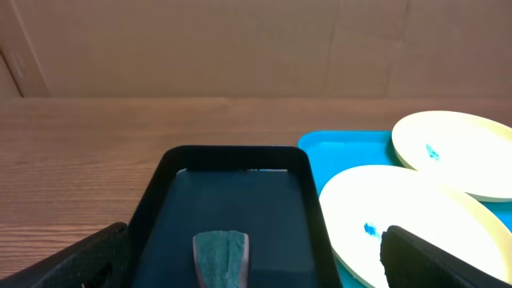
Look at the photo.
side shift to align with the green sponge (millimetres): 32 left
EE-frame vertical error the green sponge (millimetres): 116 down
TCP advance needed to reach the green sponge (millimetres): 101
